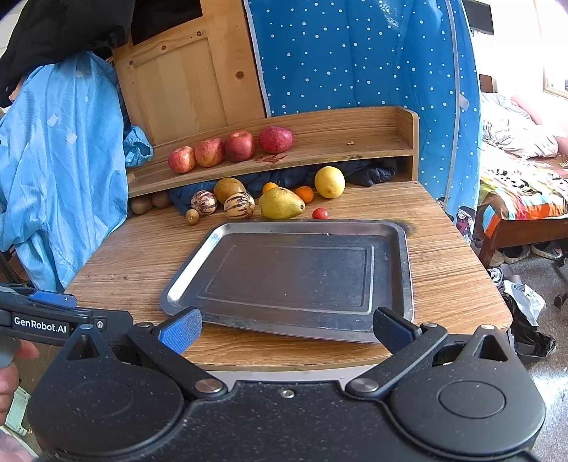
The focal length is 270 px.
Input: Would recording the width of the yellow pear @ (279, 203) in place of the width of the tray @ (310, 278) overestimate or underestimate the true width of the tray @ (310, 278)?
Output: Underestimate.
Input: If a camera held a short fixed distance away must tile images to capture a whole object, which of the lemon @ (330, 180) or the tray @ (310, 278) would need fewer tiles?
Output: The lemon.
